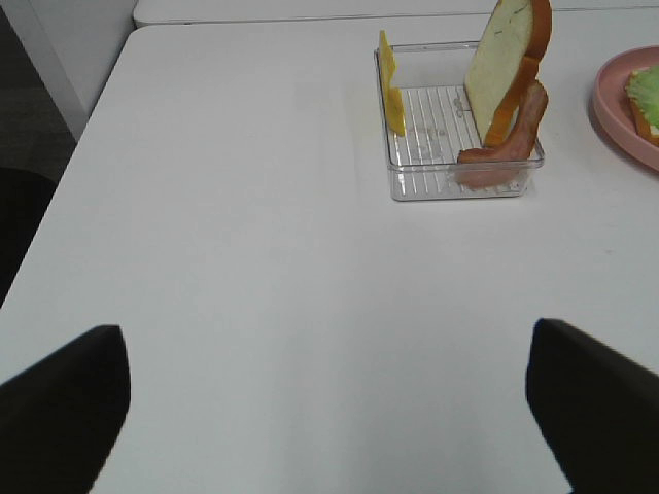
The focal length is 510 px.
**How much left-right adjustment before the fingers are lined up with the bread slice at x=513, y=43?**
right: 17.3 cm

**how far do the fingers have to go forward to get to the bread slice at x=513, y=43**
38.6 cm

